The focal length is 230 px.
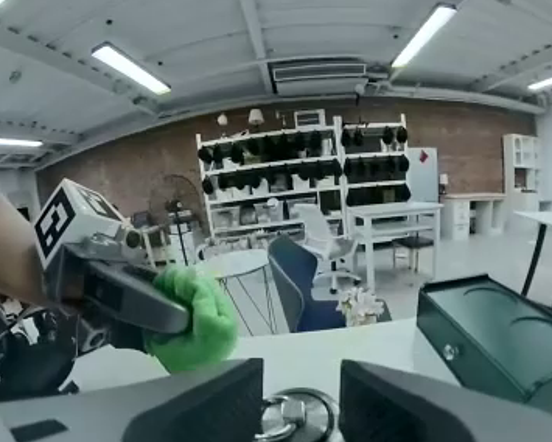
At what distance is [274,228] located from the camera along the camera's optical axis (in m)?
3.501

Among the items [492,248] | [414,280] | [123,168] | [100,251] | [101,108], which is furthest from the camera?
[123,168]

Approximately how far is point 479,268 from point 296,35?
3464 mm

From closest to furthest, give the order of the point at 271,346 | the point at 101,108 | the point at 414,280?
the point at 271,346 → the point at 414,280 → the point at 101,108

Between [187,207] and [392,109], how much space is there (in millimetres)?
3724

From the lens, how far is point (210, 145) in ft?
10.995

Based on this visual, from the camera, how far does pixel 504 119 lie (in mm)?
3236

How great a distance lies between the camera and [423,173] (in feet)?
10.183

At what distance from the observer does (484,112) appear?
331.1 centimetres

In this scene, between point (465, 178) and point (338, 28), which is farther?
point (465, 178)

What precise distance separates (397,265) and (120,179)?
490.2 centimetres

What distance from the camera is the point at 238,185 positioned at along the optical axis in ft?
11.210

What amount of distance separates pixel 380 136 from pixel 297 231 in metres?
1.829

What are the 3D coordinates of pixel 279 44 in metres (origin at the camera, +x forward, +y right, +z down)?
(2.638, -0.005, -2.215)

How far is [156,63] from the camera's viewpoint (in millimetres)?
2637

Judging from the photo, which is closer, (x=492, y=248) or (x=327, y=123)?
(x=492, y=248)

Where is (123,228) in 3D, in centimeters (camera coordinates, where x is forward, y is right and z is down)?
(23.1, -16.2, 0.4)

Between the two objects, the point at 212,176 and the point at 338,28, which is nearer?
the point at 338,28

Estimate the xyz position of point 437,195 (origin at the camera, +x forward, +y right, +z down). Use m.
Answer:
(3.130, 2.456, -0.446)

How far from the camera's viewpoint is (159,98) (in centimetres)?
363.1

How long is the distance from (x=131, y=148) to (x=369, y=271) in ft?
14.876

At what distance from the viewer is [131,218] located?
13.585 ft

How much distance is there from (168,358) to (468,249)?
147.63 inches
